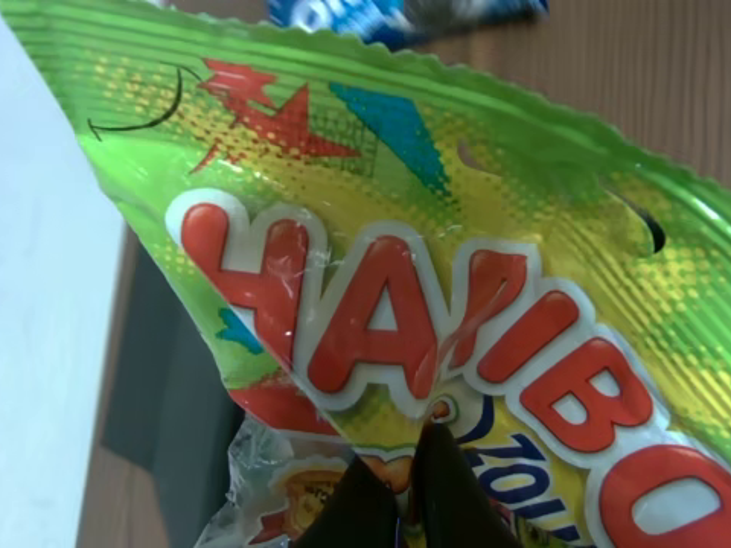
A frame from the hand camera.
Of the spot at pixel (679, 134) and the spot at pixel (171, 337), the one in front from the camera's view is the spot at pixel (679, 134).
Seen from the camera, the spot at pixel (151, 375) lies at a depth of 41.0 centimeters.
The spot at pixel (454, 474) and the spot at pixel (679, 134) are 21.0 centimeters apart.
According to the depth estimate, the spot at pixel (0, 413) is 42.2 centimeters from the camera.
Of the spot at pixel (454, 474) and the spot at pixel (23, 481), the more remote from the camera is the spot at pixel (23, 481).
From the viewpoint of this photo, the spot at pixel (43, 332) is 44.1 centimeters away.
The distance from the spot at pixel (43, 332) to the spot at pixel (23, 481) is 12.4 centimeters.
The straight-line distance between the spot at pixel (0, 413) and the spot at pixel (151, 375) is 12.8 centimeters.
